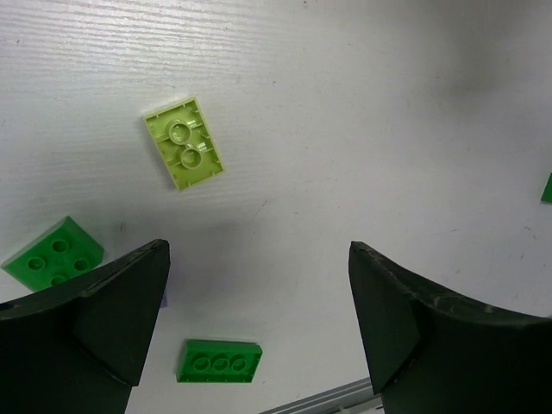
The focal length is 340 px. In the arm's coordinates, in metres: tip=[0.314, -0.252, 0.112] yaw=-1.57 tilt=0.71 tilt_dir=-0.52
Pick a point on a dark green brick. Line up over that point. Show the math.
Dark green brick: pixel (51, 253)
Where the gripper would land: (208, 198)
Offset right in the picture ≈ -0.096 m
Offset up in the picture ≈ -0.020 m
Picture right, in the arm's axes = (cos(yaw), sin(yaw)) = (cos(-1.57), sin(-1.57)) = (0.001, -1.000)
Picture up, in the arm's axes = (-sin(yaw), cos(yaw)) = (1.000, 0.001)
Move = offset right × picture right + offset up × picture up = -0.096 × (0.001, -1.000) + (-0.020) × (1.000, 0.001) = (-0.020, 0.096) m
Goal = tip + move = (0.314, -0.252) + (-0.020, 0.096) = (0.294, -0.156) m
Length of the move = √((-0.020)² + 0.096²) = 0.098 m
Lined up before moving (within 0.02 m)? 0.098 ≥ 0.02, so no
